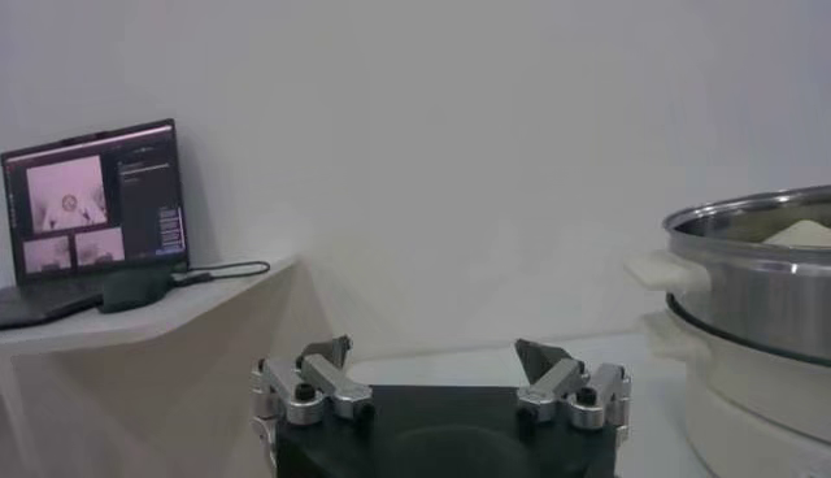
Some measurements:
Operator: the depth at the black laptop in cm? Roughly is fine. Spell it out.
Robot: Seventy-six centimetres
